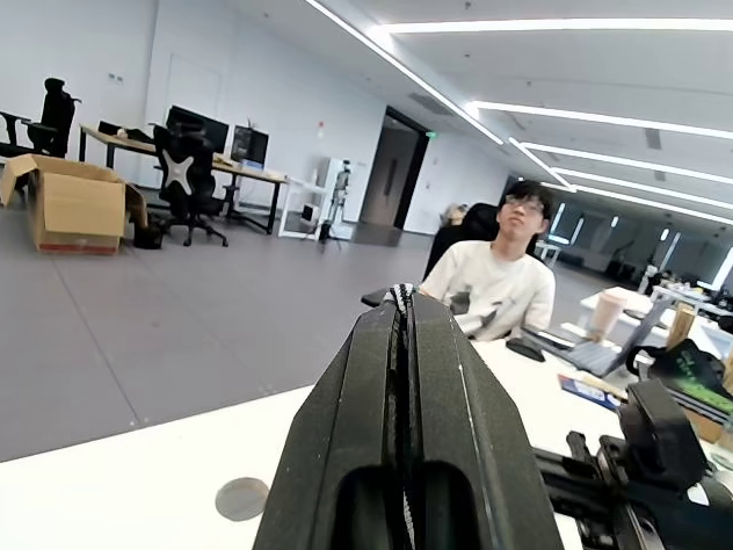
Q1. Which of pixel (663, 448) and pixel (550, 217) is the camera farther from?
A1. pixel (550, 217)

Q2. Would you say pixel (608, 384) lies more than 40 cm from where the camera is? True or false?
A2. true

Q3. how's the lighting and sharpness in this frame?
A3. The room is brightly lit by ceiling strip lights, with the white tabletop washed out and the image a bit soft.

Q4. In this picture, how far from the camera is pixel (493, 269)?
A4. about 112.2 cm

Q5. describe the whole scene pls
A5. A dark gripper points out over a white table in a bright, open office with a grey floor. A person in glasses and a white T-shirt sits at the table, with a laptop, a cup and other clutter on the right. Behind on the left are an open cardboard box, black office chairs and a desk with monitors.

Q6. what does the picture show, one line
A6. A tilted gripper-camera view of an office, with a person seated at a white table and desks and chairs in the background.

Q7. Which sits further from the lens, pixel (441, 378) or the round grey cap at (242, 499)?
A7. the round grey cap at (242, 499)

